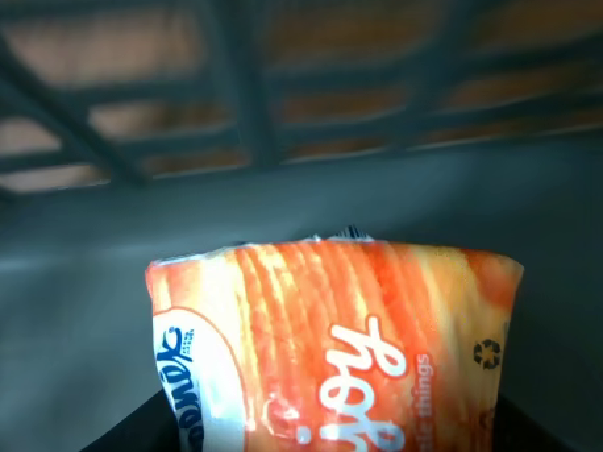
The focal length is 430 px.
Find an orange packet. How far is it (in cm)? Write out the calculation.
Position in the image: (331, 338)
Edge pixels: (156, 354), (502, 354)
Apparent size = 502 - 156 = 346 px
Actual size ≈ 5.6 cm
Depth = focal length · actual size / apparent size = 430 · 5.6 / 346 = 7.0 cm
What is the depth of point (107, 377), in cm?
13.1
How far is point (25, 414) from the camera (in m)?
0.13
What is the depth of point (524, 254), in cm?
13.8
